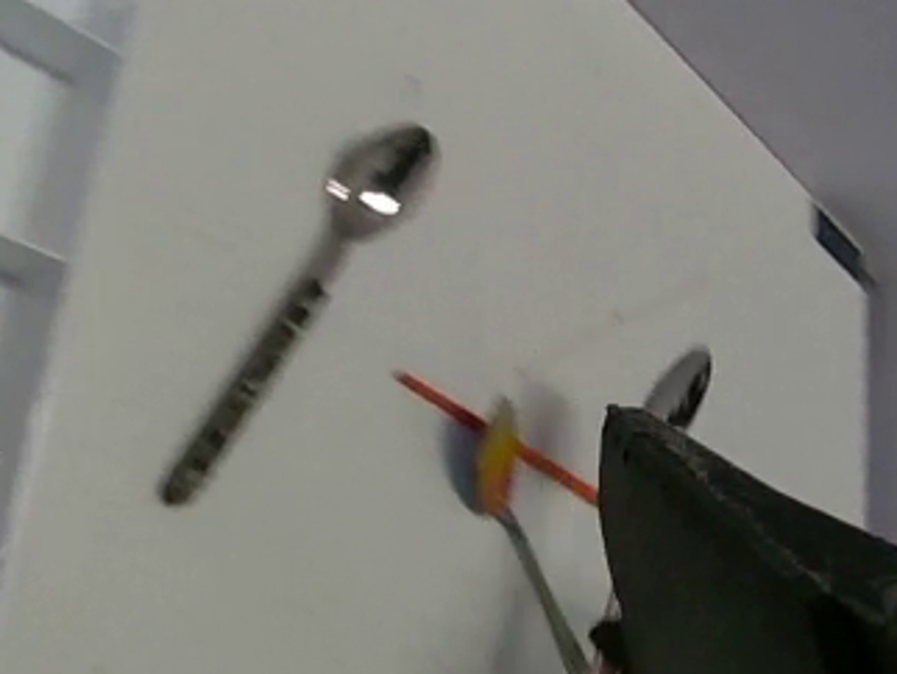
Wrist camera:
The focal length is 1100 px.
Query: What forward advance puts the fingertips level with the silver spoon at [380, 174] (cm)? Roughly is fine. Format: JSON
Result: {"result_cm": 28}
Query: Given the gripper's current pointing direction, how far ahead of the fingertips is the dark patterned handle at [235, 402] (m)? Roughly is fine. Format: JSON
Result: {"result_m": 0.16}
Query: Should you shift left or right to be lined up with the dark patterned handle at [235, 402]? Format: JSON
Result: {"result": "left"}
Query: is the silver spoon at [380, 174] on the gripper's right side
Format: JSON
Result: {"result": true}
